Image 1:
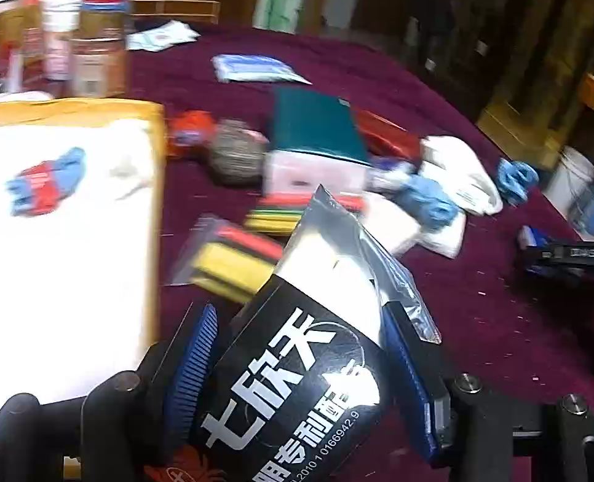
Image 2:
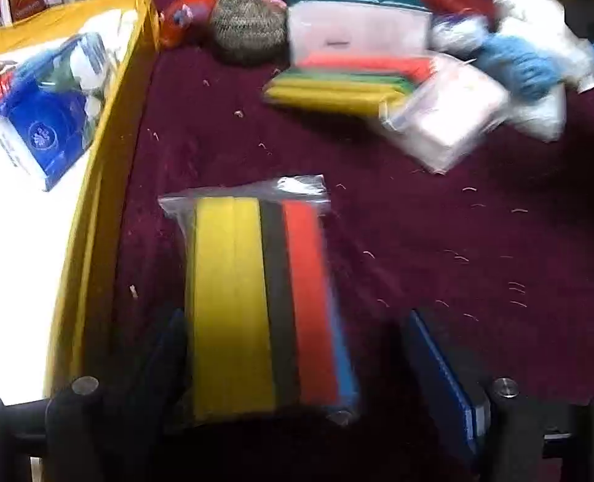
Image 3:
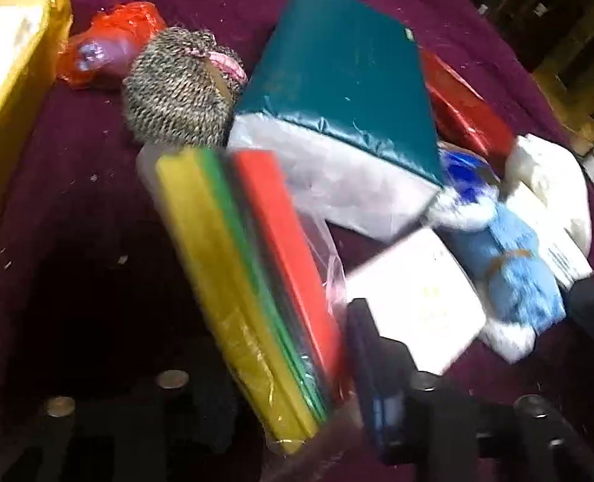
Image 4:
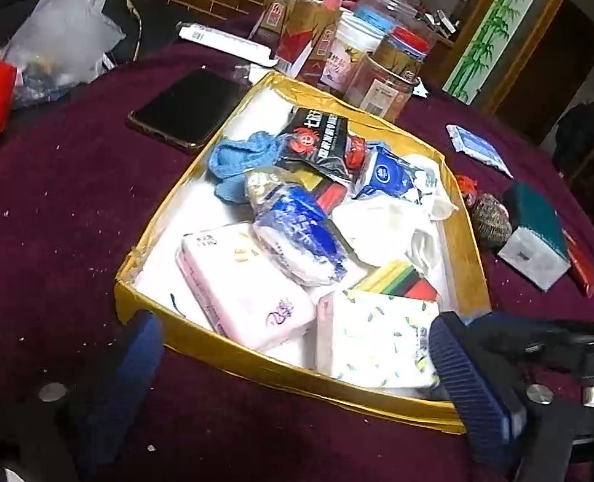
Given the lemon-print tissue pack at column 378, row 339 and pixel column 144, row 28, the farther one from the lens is pixel column 144, row 28.
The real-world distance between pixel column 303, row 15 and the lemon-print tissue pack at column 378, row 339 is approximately 43.0 cm.
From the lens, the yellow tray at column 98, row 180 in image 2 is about 12.9 cm away.
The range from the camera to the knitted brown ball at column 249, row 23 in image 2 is 19.9 cm.
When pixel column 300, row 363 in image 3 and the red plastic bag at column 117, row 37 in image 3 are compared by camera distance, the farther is the red plastic bag at column 117, row 37 in image 3.
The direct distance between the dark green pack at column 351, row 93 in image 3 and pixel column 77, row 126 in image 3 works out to 12.7 cm.
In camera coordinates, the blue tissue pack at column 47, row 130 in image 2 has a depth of 14.8 cm.
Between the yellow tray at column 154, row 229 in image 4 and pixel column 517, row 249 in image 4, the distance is 37.1 cm.
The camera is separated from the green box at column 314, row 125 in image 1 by 33.7 cm.
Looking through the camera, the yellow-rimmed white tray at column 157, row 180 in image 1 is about 25.1 cm away.
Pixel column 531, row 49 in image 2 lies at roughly 17.7 cm from the camera.
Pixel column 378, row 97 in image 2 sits 15.7 cm from the camera.
